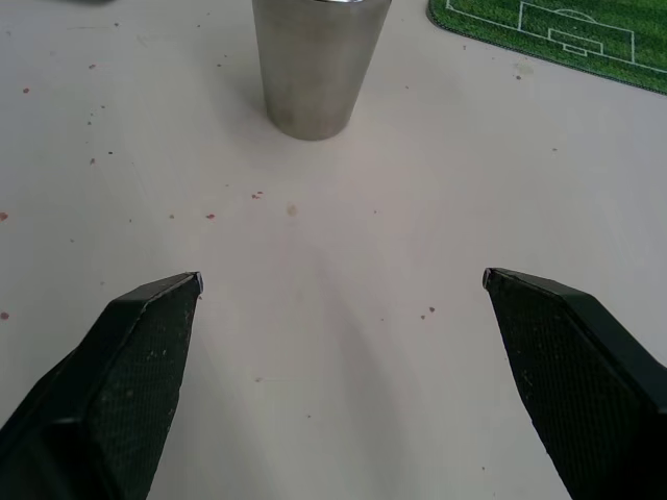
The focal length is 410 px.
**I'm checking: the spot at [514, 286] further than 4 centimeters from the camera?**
Yep

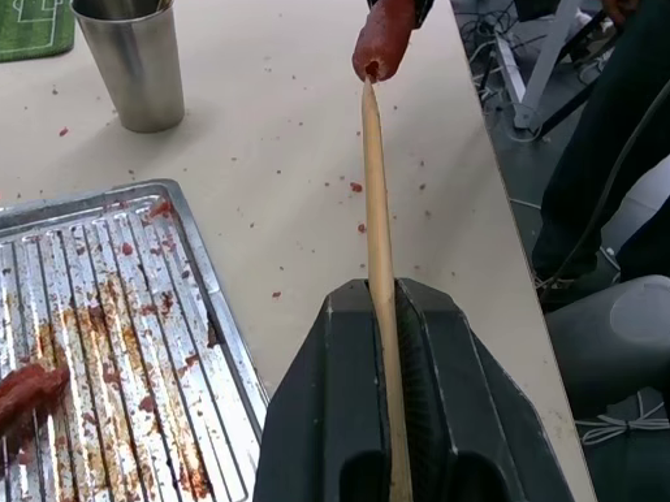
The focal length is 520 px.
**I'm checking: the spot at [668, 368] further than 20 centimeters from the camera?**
Yep

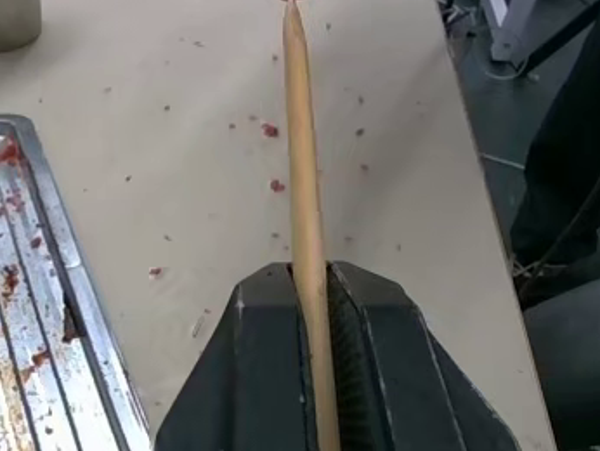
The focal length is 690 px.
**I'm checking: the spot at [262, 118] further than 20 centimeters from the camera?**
Yep

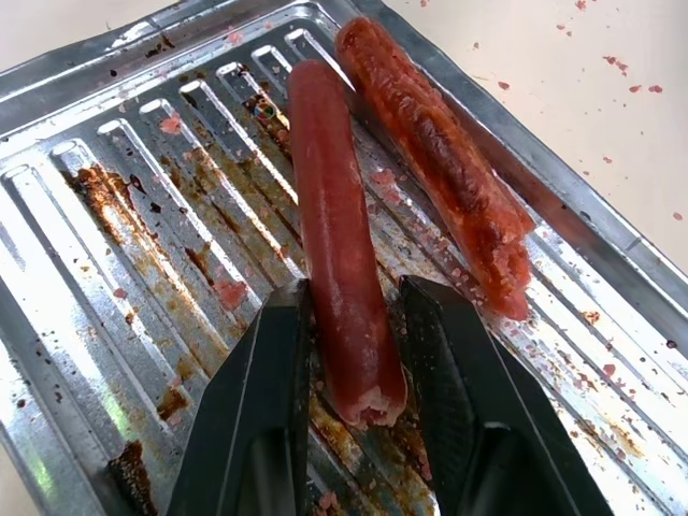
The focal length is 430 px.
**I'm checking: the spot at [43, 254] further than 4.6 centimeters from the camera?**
Yep

